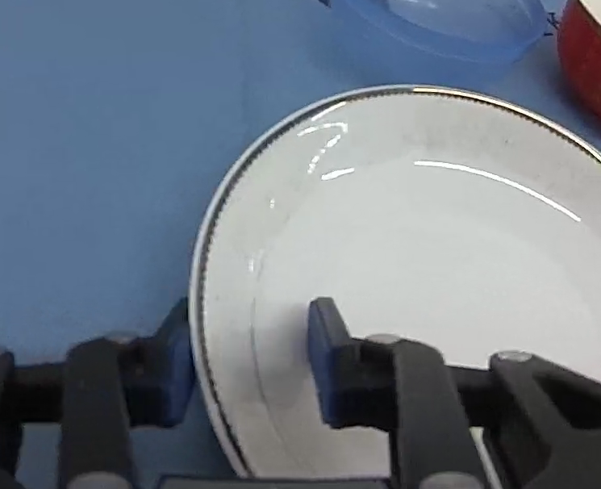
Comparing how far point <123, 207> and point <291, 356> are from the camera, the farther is point <123, 207>.
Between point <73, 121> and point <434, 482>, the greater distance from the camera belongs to point <73, 121>.
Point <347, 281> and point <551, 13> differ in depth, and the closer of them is point <347, 281>.
